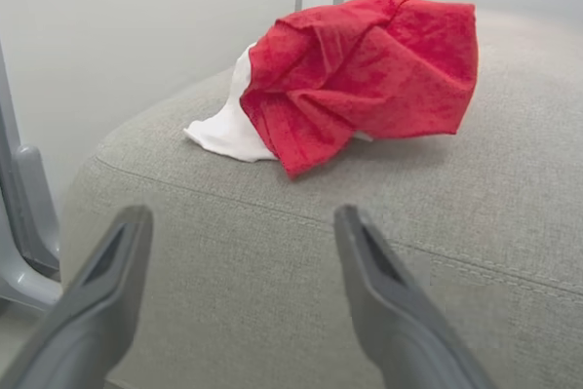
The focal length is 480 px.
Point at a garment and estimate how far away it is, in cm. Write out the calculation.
Position in the image: (364, 61)
Opposite edges: (243, 109), (476, 44)
Size in the image = sqrt((476 - 243)^2 + (109 - 44)^2) = 242 px
True size ≈ 17.3 cm
Depth = focal length * true size / size in the image = 480 * 17.3 / 242 = 34.3 cm
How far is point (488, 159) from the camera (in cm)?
34.2
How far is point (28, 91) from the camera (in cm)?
64.0
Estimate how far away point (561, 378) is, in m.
0.259
